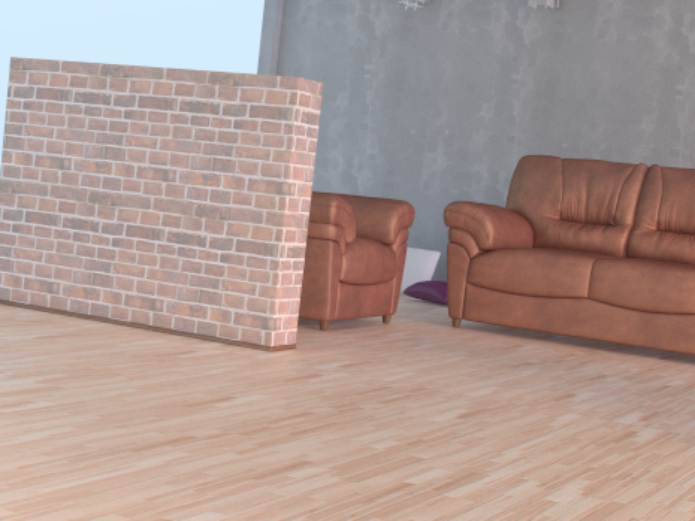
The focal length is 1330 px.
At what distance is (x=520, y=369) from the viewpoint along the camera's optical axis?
5409mm

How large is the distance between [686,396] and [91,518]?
3.22 metres

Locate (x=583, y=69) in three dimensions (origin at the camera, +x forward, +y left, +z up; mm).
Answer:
(8310, -1473, 1192)

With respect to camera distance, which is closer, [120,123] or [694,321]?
[120,123]

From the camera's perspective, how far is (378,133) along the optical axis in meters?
8.93

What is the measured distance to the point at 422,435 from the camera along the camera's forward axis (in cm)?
369

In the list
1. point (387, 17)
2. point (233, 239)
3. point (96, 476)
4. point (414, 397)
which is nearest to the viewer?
point (96, 476)

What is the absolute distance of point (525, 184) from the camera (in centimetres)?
741

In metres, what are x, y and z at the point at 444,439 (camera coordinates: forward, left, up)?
(3.66, -0.27, -0.50)

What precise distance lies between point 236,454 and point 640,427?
162cm

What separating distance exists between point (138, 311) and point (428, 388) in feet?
4.61

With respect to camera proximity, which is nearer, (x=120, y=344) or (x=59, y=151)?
(x=120, y=344)

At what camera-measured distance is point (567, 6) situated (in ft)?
27.4

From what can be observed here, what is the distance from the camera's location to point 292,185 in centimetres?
510

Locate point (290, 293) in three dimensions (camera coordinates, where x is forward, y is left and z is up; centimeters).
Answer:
(520, 22, -13)

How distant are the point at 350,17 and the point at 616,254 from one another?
291cm

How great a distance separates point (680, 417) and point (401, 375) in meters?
1.00

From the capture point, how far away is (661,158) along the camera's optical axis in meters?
8.09

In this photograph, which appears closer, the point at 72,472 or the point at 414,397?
the point at 72,472

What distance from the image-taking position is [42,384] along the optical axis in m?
3.83

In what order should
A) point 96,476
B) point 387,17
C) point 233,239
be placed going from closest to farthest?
1. point 96,476
2. point 233,239
3. point 387,17

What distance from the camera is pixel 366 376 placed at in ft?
15.4

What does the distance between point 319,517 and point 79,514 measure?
480 millimetres
